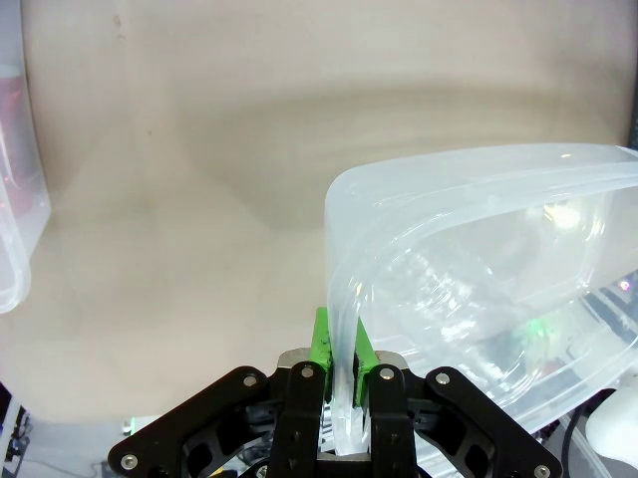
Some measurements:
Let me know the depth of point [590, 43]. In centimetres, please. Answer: 27.8cm.
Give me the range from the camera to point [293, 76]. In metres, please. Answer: 0.249m.
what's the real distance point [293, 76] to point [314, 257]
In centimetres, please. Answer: 16.2cm.
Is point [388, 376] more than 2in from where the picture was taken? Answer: Yes.
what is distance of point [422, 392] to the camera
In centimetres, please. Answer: 10.4cm.
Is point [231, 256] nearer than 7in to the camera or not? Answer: No.
